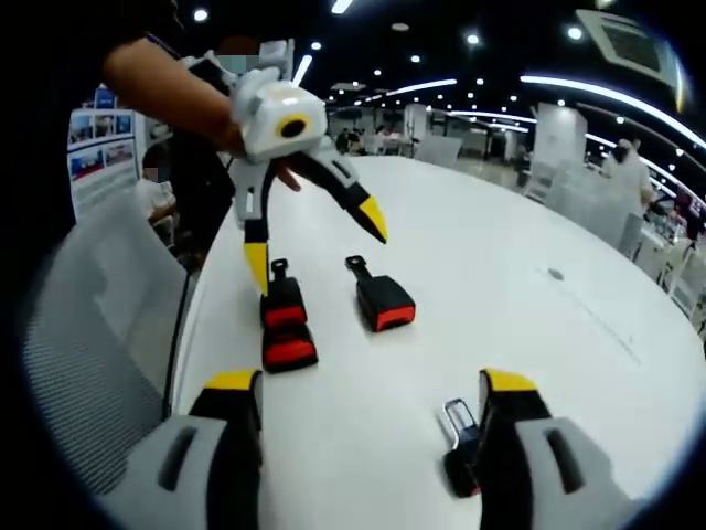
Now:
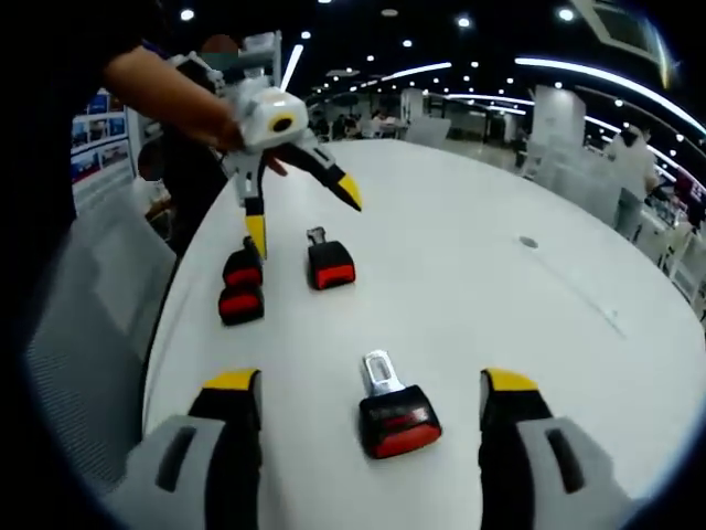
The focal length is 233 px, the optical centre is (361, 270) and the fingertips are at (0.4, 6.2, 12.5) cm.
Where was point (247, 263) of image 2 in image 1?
[288, 297]
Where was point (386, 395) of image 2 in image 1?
[464, 443]
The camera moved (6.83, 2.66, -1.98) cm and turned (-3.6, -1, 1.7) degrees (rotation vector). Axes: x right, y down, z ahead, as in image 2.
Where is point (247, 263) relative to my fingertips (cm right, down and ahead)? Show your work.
Match in image 1: (288, 297)
Lens distortion: too large to triangulate
Depth by eye: about 26.6 cm
Right of the camera: about -14.2 cm
Down from the camera: about -0.8 cm
Offset = (right, down, depth) - fingertips = (-14.2, -0.8, 26.6) - (0.4, 6.2, 12.5) = (-14.6, -7.0, 14.1) cm
If I closed now, would that point be between the fingertips? no
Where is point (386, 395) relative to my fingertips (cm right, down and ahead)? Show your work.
Match in image 1: (464, 443)
Lens distortion: too large to triangulate
Depth by eye: about 14.4 cm
Right of the camera: about 1.8 cm
Down from the camera: about 8.7 cm
Offset = (right, down, depth) - fingertips = (1.8, 8.7, 14.4) - (0.4, 6.2, 12.5) = (1.4, 2.5, 1.9) cm
If I closed now, would that point be between the fingertips? no
